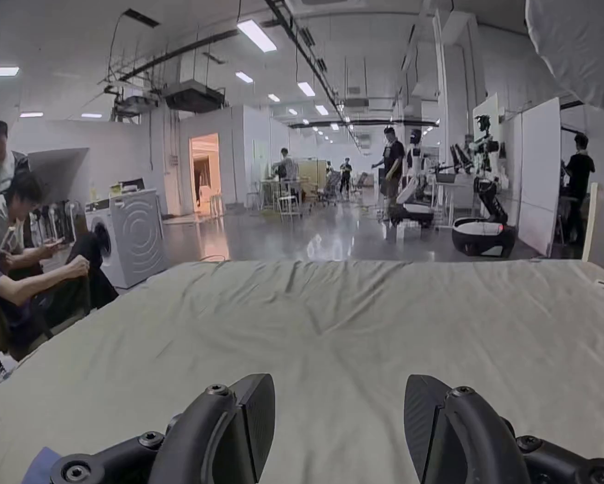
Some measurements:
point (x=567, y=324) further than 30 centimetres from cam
yes
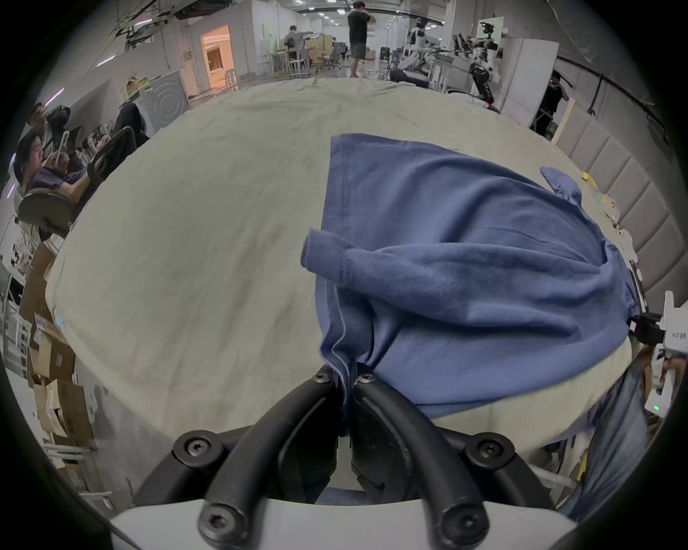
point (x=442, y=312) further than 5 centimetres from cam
yes
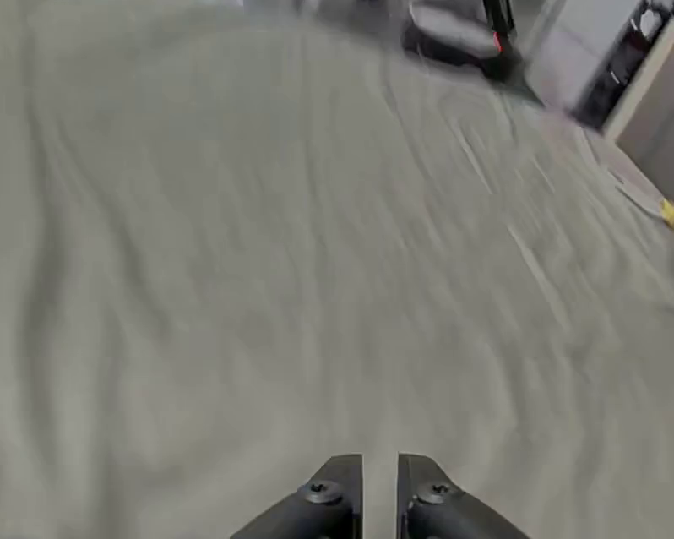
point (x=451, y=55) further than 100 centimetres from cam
yes
